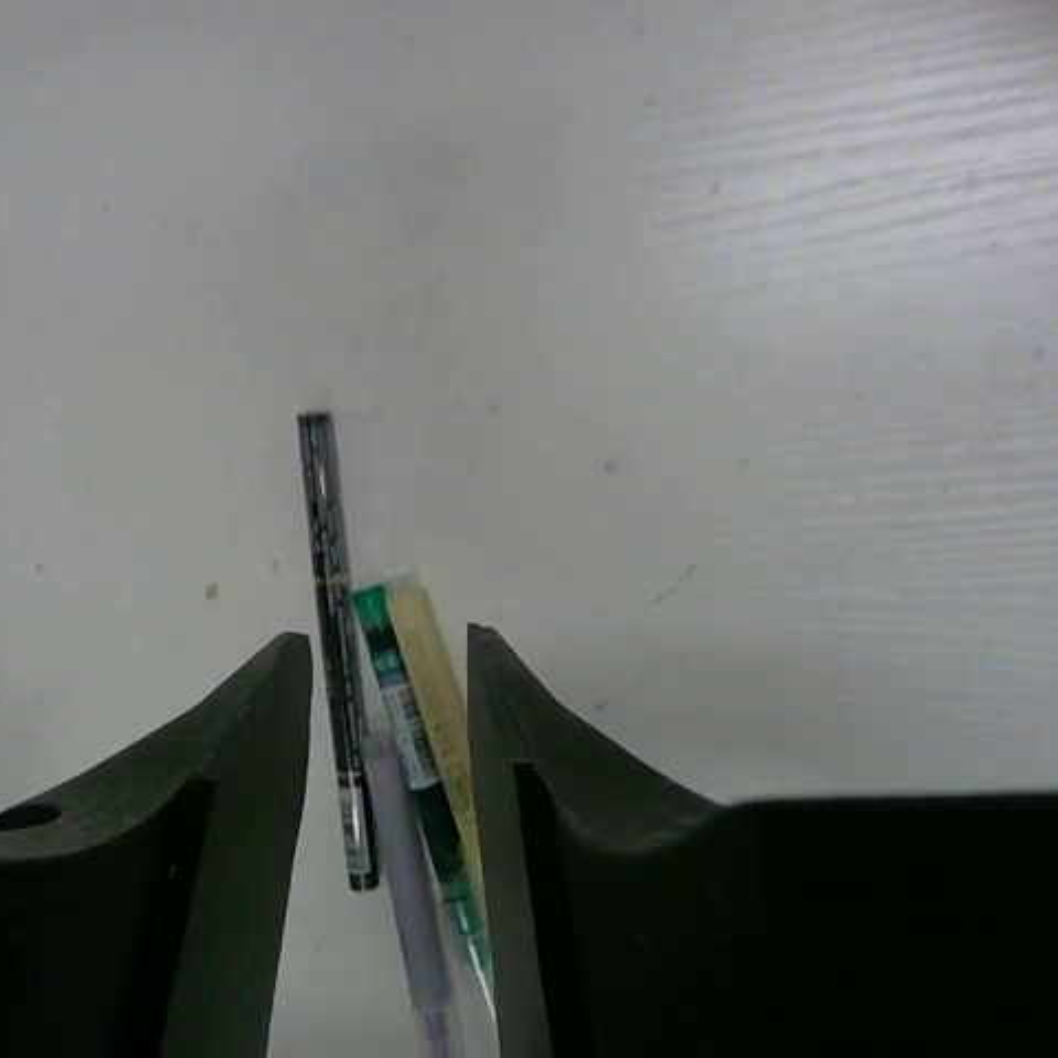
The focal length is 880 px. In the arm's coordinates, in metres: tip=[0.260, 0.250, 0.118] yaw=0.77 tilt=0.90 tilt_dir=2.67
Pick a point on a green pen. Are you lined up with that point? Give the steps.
Green pen: pixel (411, 750)
Where the gripper would land if lowered straight down: (531, 592)
Gap right in the picture ≈ -0.035 m
Gap up in the picture ≈ -0.046 m
Picture right, in the arm's axes = (cos(yaw), sin(yaw)) = (cos(0.77), sin(0.77)) = (0.718, 0.696)
Picture up, in the arm's axes = (-sin(yaw), cos(yaw)) = (-0.696, 0.718)
Move = gap right × picture right + gap up × picture up = -0.035 × (0.718, 0.696) + (-0.046) × (-0.696, 0.718) = (0.007, -0.057) m
Goal = tip + move = (0.260, 0.250) + (0.007, -0.057) = (0.267, 0.193) m
Distance to move = √(0.007² + (-0.057)²) = 0.057 m
Lined up (within 0.02 m)? 0.057 ≥ 0.02, so no
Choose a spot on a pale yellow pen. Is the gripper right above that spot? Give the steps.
Pale yellow pen: pixel (428, 644)
Where the gripper would land if lowered straight down: (531, 592)
Gap right in the picture ≈ -0.029 m
Gap up in the picture ≈ -0.015 m
Picture right, in the arm's axes = (cos(yaw), sin(yaw)) = (cos(0.77), sin(0.77)) = (0.718, 0.696)
Picture up, in the arm's axes = (-sin(yaw), cos(yaw)) = (-0.696, 0.718)
Move = gap right × picture right + gap up × picture up = -0.029 × (0.718, 0.696) + (-0.015) × (-0.696, 0.718) = (-0.010, -0.031) m
Goal = tip + move = (0.260, 0.250) + (-0.010, -0.031) = (0.250, 0.219) m
Distance to move = √((-0.010)² + (-0.031)²) = 0.033 m
Lined up (within 0.02 m)? 0.033 ≥ 0.02, so no
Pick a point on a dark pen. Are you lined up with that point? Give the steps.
Dark pen: pixel (320, 530)
Where the gripper would land if lowered straight down: (531, 592)
Gap right in the picture ≈ -0.062 m
Gap up in the picture ≈ 0.017 m
Picture right, in the arm's axes = (cos(yaw), sin(yaw)) = (cos(0.77), sin(0.77)) = (0.718, 0.696)
Picture up, in the arm's axes = (-sin(yaw), cos(yaw)) = (-0.696, 0.718)
Move = gap right × picture right + gap up × picture up = -0.062 × (0.718, 0.696) + 0.017 × (-0.696, 0.718) = (-0.056, -0.031) m
Goal = tip + move = (0.260, 0.250) + (-0.056, -0.031) = (0.204, 0.219) m
Distance to move = √((-0.056)² + (-0.031)²) = 0.064 m
Lined up (within 0.02 m)? 0.064 ≥ 0.02, so no
